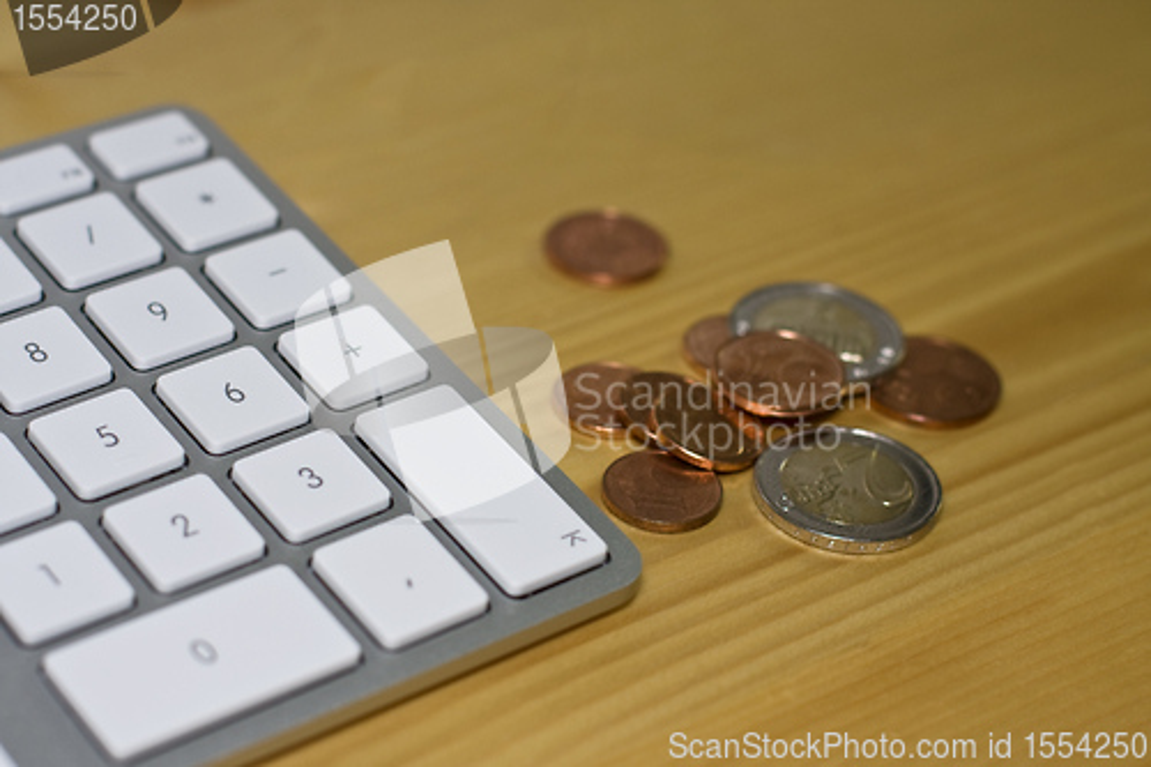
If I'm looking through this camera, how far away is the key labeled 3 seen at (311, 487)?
About 232 mm.

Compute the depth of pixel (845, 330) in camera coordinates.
Its depth is about 278 mm.

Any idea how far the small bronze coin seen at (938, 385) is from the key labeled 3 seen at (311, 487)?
I get 99 mm.

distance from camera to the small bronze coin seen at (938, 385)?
That's 272 mm.

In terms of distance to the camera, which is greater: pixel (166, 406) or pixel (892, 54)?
That's pixel (892, 54).

